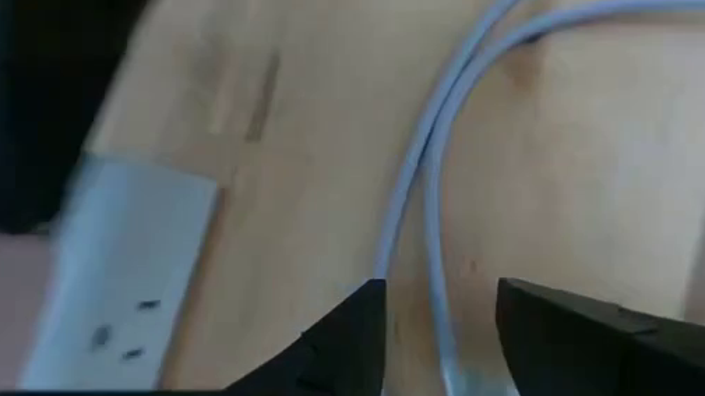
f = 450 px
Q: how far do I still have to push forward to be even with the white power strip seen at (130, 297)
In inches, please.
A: 0.6 inches
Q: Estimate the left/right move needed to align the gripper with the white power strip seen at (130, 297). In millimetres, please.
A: 85 millimetres left
